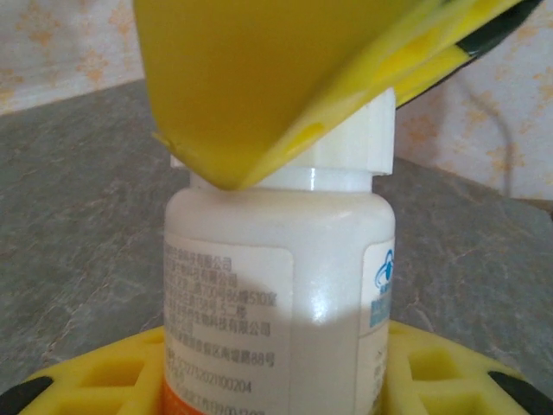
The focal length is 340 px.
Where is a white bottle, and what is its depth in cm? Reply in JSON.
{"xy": [279, 265], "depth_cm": 5.1}
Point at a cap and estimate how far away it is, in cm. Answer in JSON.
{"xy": [359, 144], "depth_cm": 5.5}
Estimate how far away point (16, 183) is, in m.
0.337
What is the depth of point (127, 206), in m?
0.342
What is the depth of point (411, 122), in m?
0.581
